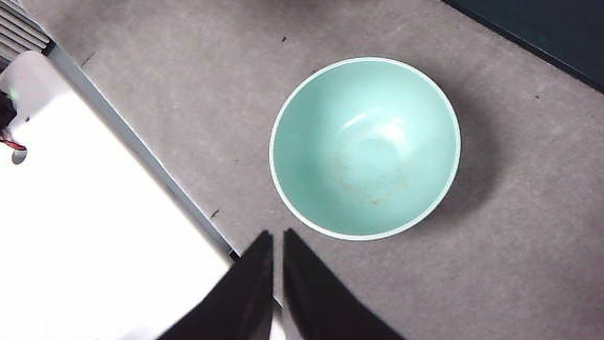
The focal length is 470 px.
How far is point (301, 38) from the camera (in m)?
0.402
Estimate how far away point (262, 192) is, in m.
0.373
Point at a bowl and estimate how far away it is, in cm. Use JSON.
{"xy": [365, 146], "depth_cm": 34.7}
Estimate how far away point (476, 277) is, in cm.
30.3
